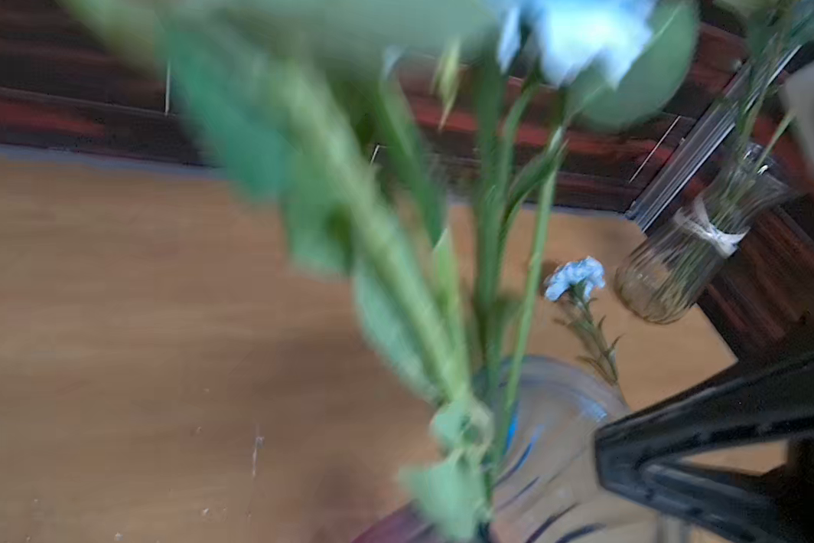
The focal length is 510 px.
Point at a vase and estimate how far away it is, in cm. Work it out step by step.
Pixel: (661, 279)
Endpoints: (676, 211), (728, 258)
Apparent size = sqrt((728 - 676)**2 + (258 - 211)**2) = 70 px
Real size ~ 8.3 cm
Depth = focal length * real size / apparent size = 510 * 8.3 / 70 = 60.5 cm
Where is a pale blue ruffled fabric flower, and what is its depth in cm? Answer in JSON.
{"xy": [584, 270], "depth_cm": 62.4}
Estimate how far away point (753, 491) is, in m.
0.132
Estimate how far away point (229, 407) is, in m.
0.390
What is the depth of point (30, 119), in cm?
44.8
